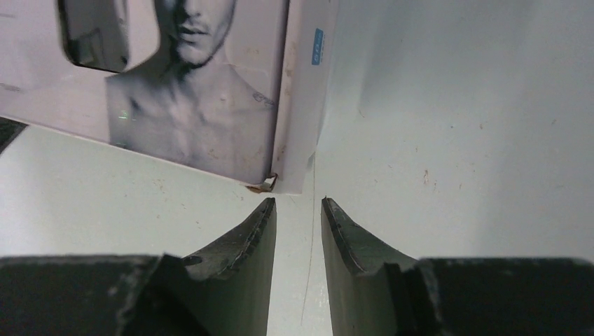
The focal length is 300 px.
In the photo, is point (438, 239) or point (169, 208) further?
point (169, 208)

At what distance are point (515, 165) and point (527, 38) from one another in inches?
2.45

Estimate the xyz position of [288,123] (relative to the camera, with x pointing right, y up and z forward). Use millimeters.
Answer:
(-4, 19, 126)

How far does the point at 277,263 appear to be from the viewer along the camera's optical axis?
0.229 m

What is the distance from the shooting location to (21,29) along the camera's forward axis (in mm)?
151

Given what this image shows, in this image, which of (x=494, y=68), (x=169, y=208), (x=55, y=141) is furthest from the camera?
(x=55, y=141)

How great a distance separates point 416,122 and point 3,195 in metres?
0.423

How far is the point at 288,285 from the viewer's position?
0.759 feet

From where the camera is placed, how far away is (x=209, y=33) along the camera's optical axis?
12.0cm

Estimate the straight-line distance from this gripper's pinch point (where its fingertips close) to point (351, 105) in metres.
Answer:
0.068

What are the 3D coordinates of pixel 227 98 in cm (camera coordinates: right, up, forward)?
(-3.0, 3.0, 12.6)

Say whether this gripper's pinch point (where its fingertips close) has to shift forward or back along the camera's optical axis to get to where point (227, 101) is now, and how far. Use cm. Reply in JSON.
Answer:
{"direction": "back", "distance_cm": 2.3}

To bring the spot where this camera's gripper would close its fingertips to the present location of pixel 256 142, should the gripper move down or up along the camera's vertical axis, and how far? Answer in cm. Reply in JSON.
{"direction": "up", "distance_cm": 2.9}

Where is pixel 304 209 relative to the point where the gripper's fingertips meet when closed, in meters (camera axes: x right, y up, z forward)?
(0.004, -0.010, 0.057)

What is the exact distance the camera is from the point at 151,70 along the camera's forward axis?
5.25 inches

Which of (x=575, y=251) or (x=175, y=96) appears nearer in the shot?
(x=175, y=96)

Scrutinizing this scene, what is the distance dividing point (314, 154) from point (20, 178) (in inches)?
12.50

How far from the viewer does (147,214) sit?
0.259m

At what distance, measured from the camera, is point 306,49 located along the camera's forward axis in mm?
118

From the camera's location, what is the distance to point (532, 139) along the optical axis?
15.1 cm

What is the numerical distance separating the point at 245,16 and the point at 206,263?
0.091m

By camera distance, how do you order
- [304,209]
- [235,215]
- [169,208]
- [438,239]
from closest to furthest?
[438,239], [304,209], [235,215], [169,208]

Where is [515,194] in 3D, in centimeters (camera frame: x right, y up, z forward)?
(11.6, -1.4, 16.0)

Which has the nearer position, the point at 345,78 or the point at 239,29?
the point at 239,29

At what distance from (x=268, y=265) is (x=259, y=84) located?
0.234 feet

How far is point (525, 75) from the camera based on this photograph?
0.472ft
